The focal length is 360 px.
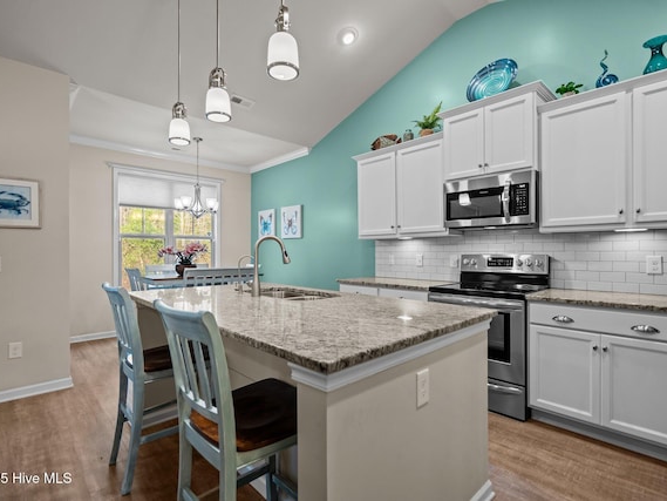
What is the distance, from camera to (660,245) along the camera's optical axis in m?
2.36

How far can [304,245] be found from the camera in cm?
538

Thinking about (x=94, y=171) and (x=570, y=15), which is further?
(x=94, y=171)

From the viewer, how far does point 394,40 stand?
11.8 ft

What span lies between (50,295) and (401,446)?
11.1 ft

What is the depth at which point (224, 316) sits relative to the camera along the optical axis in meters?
1.56

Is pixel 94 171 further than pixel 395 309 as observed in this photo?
Yes

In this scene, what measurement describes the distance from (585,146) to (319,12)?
234cm

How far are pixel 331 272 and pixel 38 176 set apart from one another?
3190 mm

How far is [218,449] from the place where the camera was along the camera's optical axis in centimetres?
114

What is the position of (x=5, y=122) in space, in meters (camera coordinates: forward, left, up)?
(3.00, 2.66, 1.04)

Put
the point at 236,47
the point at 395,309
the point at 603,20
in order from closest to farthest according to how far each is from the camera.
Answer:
the point at 395,309, the point at 603,20, the point at 236,47

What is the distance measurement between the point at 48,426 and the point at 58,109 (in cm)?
259

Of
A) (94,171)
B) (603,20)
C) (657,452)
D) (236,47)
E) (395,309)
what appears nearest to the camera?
(395,309)

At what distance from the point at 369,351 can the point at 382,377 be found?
5.9 inches

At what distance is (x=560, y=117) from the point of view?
2508 millimetres

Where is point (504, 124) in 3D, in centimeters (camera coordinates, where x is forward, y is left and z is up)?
(273, -130, 95)

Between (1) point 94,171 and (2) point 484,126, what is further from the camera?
(1) point 94,171

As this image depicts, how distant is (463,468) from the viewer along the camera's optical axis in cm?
151

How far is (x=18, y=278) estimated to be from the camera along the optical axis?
3075 mm

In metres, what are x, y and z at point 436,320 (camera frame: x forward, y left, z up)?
(1.41, -0.40, -0.27)

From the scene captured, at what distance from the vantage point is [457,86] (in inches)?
137

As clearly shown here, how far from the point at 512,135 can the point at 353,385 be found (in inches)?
96.3
